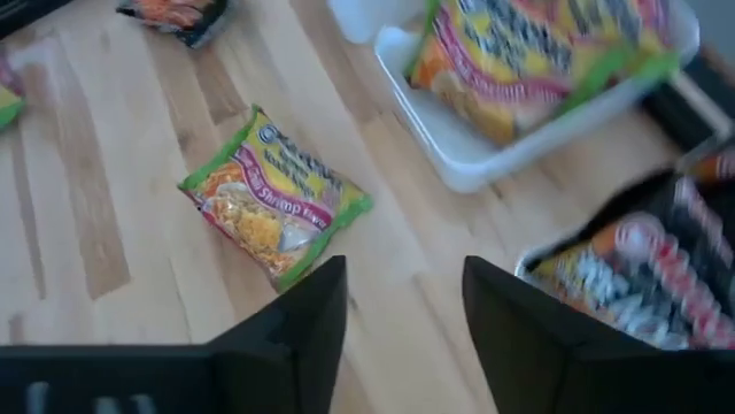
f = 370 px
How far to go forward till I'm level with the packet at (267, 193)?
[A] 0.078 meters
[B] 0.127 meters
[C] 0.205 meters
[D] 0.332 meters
C
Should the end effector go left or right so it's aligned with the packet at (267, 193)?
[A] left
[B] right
A
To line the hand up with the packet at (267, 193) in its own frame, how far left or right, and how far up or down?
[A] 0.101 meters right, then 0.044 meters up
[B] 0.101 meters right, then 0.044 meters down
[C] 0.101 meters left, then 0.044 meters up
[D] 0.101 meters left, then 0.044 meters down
D
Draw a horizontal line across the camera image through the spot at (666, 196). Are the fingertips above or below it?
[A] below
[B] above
A
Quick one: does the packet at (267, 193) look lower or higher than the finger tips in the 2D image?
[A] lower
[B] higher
B
